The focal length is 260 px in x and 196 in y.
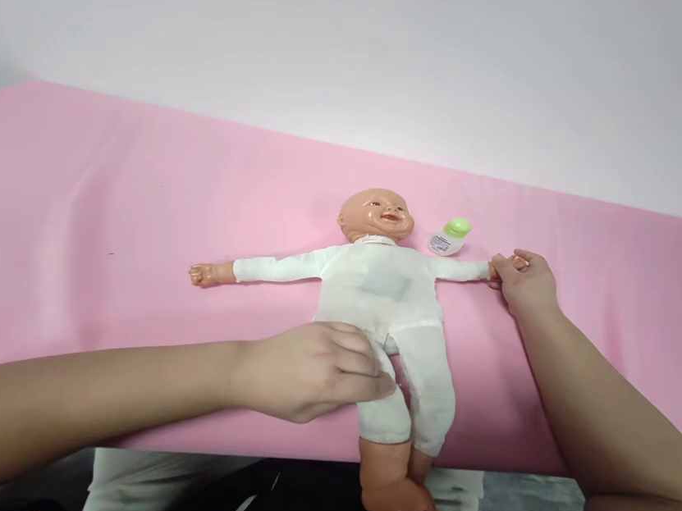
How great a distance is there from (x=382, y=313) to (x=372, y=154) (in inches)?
24.17

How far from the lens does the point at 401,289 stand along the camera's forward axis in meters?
0.321

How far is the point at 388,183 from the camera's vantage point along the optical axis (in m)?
0.616

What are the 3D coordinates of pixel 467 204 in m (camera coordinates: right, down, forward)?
(0.316, -0.169, 0.601)

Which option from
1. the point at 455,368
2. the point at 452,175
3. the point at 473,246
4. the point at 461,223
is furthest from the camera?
the point at 452,175

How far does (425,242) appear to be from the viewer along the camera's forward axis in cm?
47.6

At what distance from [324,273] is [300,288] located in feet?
0.140

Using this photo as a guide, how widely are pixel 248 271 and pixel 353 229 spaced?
0.163 metres

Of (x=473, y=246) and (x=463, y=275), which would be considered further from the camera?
(x=473, y=246)

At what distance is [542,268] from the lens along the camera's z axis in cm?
35.6

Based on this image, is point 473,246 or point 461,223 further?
point 473,246

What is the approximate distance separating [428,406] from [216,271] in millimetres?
328

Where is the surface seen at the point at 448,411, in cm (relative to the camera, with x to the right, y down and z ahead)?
(10.7, 20.4, 24.2)

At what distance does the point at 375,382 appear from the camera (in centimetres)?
22.4

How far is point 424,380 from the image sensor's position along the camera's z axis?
25.4cm

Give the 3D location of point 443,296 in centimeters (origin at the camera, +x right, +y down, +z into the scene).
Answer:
(16.8, 8.8, 40.0)

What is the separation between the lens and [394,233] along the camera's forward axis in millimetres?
368

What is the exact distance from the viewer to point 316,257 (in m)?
0.384

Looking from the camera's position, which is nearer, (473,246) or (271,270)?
(271,270)

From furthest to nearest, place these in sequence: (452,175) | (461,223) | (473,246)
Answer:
(452,175) → (473,246) → (461,223)

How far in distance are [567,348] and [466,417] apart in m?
0.168

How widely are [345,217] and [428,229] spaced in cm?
21.1

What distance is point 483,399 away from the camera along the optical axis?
0.971 feet
